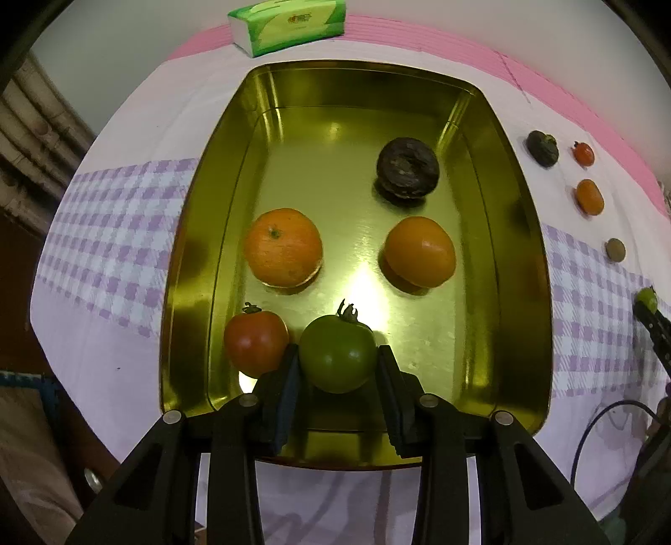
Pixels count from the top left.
Would the green tomato seen at (336, 347) go between two walls 2.1 inches apart? Yes
Where along the depth axis is the green tomato seen at (336, 347), counting from the camera? The camera sees the green tomato seen at (336, 347) at a depth of 4.0 inches.
If I drew a straight line from the green tomato seen at (336, 347) to the red tomato seen at (255, 336), how long would it be? A straight line from the green tomato seen at (336, 347) to the red tomato seen at (255, 336) would be 1.4 inches long.
